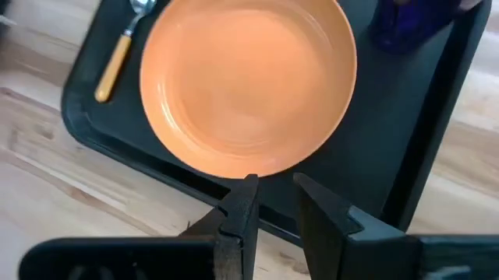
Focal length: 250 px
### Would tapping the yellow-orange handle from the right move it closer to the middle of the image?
no

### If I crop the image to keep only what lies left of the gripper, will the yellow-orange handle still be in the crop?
yes

